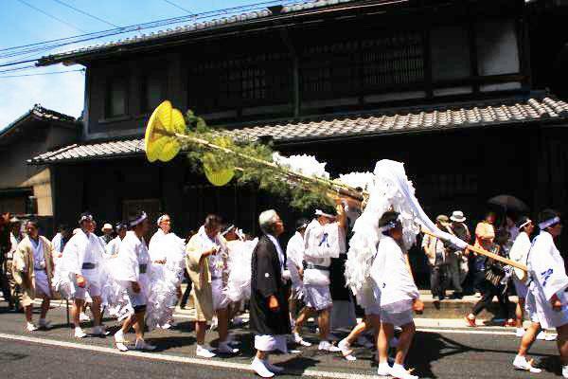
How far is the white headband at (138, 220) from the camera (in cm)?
750.8
